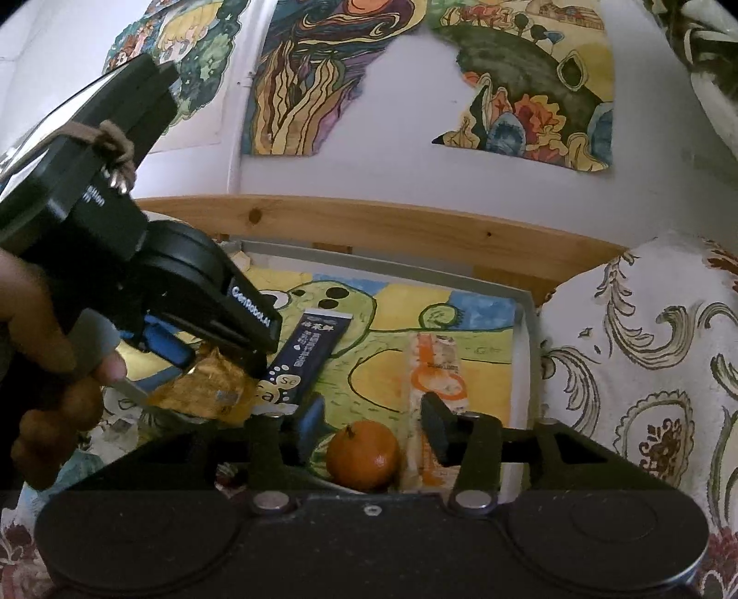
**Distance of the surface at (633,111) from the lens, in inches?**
roughly 12 inches

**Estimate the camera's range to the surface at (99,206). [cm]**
roughly 8 centimetres

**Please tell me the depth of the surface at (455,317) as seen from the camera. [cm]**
roughly 32 centimetres

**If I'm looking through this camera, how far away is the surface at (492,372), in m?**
roughly 0.25 metres

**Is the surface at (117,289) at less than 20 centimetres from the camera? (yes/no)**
yes

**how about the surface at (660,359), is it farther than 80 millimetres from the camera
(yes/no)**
yes

